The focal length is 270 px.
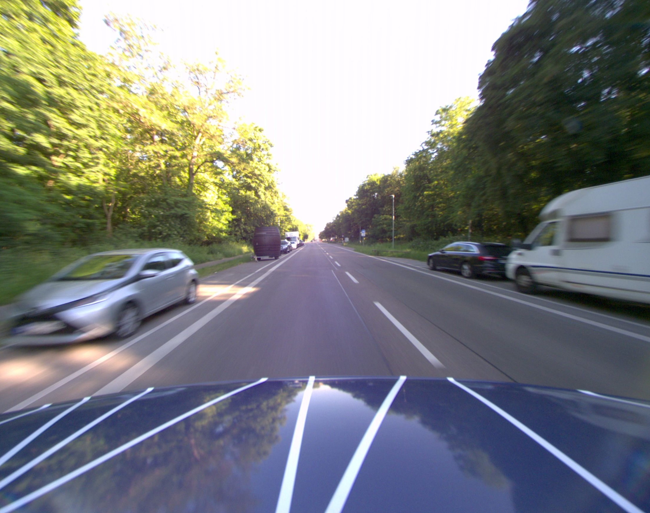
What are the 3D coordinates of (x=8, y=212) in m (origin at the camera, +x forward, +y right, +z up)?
(8.35, -10.52, 1.45)

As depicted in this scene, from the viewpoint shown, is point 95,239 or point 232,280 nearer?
point 232,280

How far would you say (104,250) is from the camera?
13.5 metres

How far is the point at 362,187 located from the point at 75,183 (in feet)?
167

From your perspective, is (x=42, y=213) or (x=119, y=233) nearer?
(x=42, y=213)

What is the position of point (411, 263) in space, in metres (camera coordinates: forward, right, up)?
(17.55, 5.48, -0.42)

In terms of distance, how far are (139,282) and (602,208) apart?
9115 mm

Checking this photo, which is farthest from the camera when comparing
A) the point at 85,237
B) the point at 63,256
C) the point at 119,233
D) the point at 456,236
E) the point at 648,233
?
the point at 456,236

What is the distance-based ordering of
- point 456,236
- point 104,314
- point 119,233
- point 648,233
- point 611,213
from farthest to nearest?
point 456,236 → point 119,233 → point 611,213 → point 648,233 → point 104,314

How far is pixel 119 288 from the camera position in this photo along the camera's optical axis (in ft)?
14.3

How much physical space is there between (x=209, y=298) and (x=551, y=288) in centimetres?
917

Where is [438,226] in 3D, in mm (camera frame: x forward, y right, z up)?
(31738, 13000, 3541)

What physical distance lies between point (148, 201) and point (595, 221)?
2659cm

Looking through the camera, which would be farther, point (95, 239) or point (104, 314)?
point (95, 239)

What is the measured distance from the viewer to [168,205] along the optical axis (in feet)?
71.5

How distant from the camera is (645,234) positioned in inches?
198

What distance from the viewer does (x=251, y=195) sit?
131 feet

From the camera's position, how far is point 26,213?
9.69m

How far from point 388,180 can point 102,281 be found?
54373 millimetres

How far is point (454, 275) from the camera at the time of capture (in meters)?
12.3

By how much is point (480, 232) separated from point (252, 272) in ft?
69.4

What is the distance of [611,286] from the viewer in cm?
558

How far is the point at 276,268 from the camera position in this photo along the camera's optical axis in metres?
15.8
